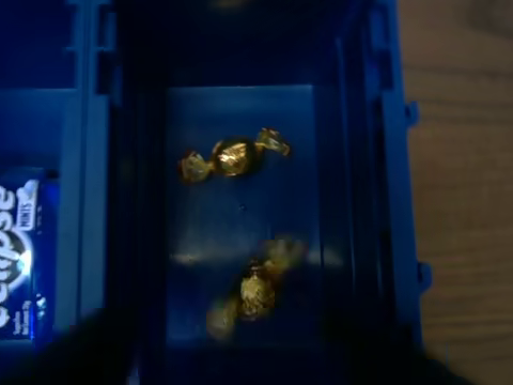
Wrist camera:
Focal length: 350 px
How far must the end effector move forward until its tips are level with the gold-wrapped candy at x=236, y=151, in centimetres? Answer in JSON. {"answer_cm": 9.3}
